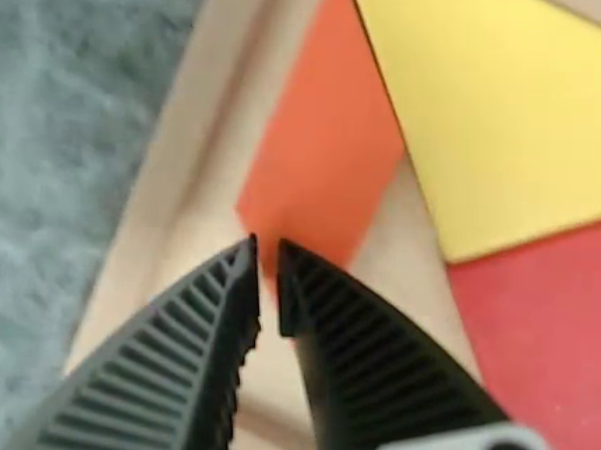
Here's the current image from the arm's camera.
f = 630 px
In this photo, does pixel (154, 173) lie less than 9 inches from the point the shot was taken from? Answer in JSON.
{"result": true}
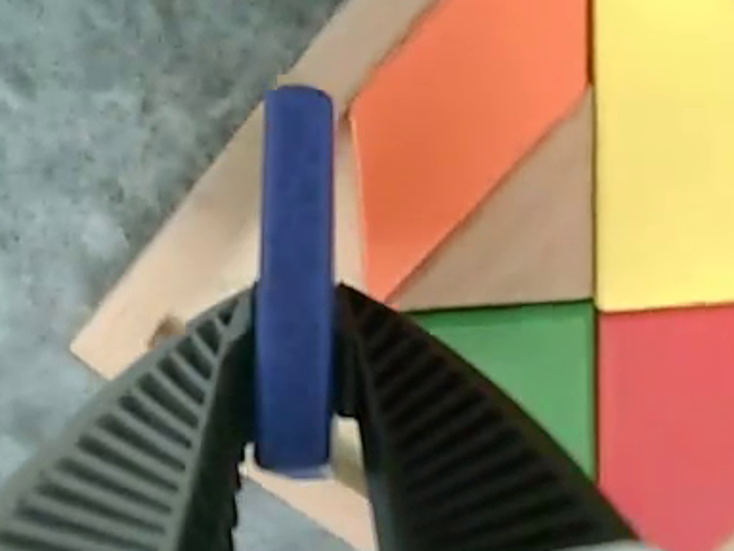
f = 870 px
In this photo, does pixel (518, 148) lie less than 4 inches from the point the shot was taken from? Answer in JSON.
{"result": false}
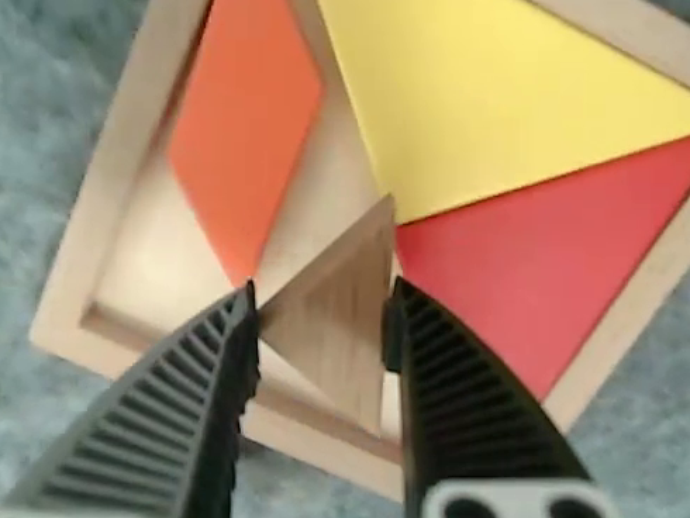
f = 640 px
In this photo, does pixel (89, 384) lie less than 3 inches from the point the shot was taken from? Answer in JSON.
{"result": false}
